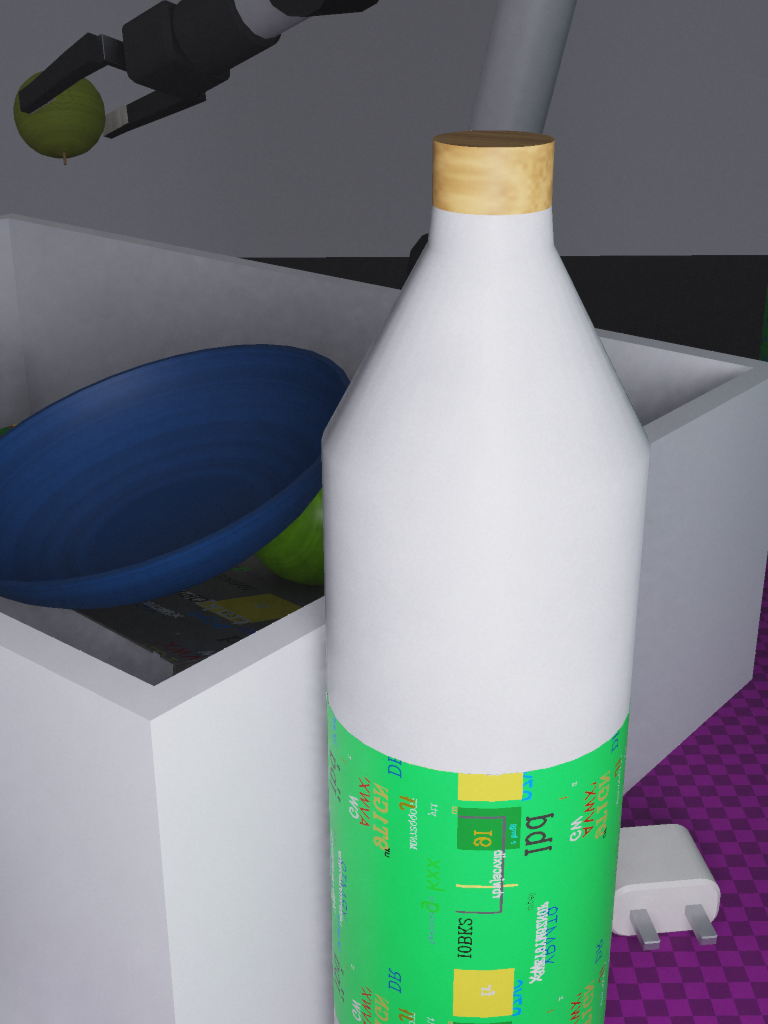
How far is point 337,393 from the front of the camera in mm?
580

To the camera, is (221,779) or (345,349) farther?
(345,349)

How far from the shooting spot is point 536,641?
339mm

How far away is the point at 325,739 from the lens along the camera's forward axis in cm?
41.7

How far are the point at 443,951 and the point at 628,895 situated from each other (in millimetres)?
158

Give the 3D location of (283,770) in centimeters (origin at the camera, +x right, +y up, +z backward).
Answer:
(-3.0, -7.8, -40.4)

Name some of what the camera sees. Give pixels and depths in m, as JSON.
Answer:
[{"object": "bottle", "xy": [480, 621], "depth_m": 0.336}, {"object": "plug", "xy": [663, 886], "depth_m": 0.516}]

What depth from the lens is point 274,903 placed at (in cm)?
41.8

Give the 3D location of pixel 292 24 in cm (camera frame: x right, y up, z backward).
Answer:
(-6.9, 36.7, -101.4)

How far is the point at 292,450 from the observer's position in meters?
0.601

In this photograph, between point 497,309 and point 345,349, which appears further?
point 345,349

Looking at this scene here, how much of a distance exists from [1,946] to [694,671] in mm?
340

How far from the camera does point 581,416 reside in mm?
331

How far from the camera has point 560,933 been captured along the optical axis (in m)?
0.382

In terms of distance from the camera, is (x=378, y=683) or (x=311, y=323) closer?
(x=378, y=683)

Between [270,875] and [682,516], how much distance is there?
0.261 meters

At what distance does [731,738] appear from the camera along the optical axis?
653mm

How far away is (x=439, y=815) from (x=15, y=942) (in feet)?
0.564
